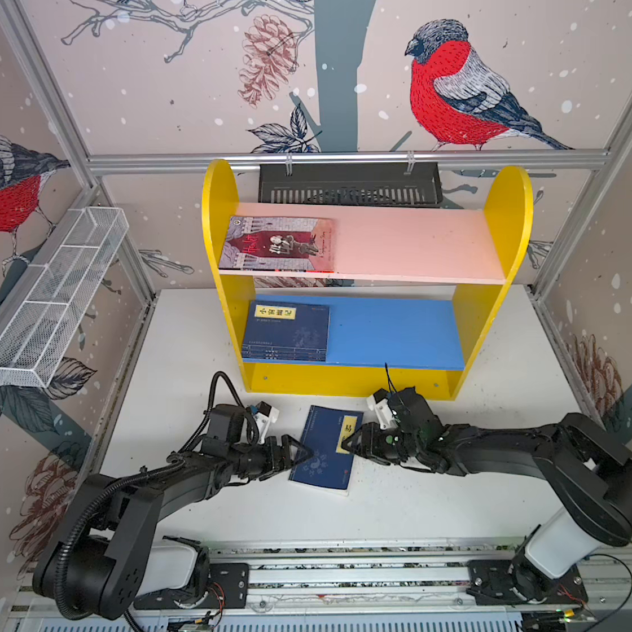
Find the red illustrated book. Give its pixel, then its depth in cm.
(253, 242), 73.3 cm
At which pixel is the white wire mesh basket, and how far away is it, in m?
(35, 343), 0.722 m
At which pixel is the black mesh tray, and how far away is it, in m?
(307, 184), 0.965 m
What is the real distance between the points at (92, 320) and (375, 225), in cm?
72.4
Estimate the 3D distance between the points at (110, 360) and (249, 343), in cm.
48.7
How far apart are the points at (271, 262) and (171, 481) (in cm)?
37.1
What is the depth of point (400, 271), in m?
0.694
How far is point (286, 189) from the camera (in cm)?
95.5
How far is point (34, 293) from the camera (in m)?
0.736
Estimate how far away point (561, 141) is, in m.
0.930
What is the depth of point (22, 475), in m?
0.778
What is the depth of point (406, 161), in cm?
91.8
